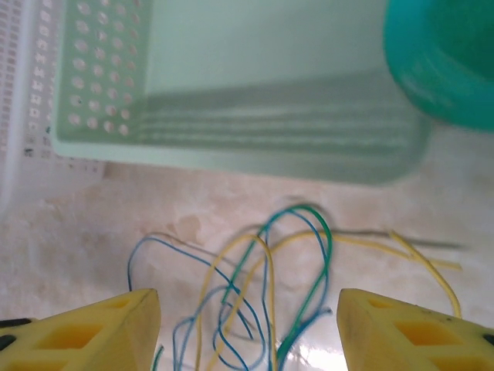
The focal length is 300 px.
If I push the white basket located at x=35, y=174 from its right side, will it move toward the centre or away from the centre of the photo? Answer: away from the centre
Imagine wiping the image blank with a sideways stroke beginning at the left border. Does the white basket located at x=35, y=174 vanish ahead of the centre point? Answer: yes
